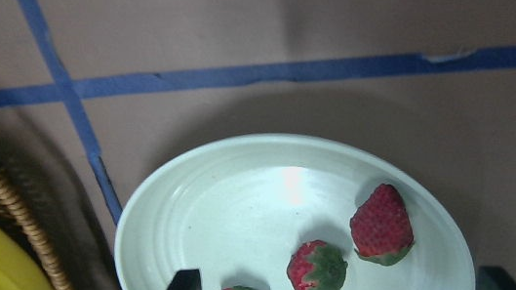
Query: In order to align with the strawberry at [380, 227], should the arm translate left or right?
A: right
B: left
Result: A
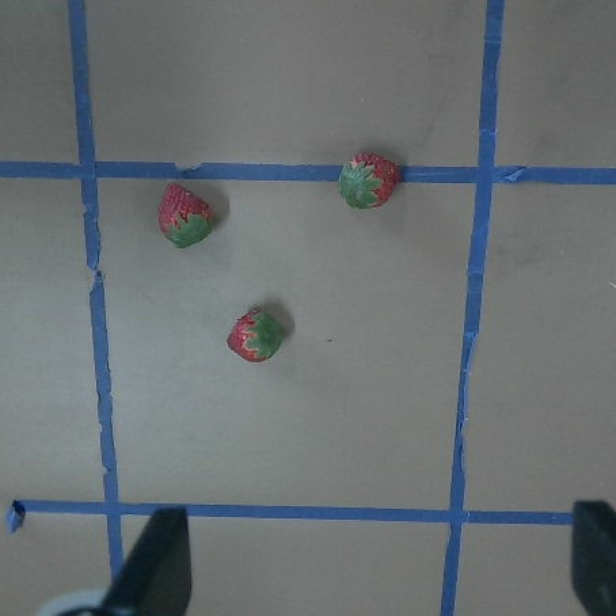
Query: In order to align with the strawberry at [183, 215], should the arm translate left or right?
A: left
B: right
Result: A
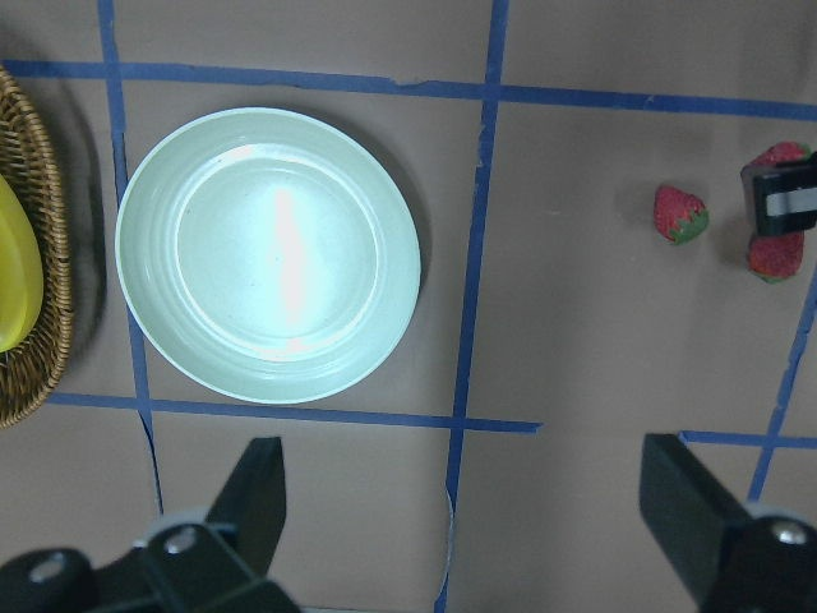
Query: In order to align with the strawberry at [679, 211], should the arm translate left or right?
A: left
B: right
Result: B
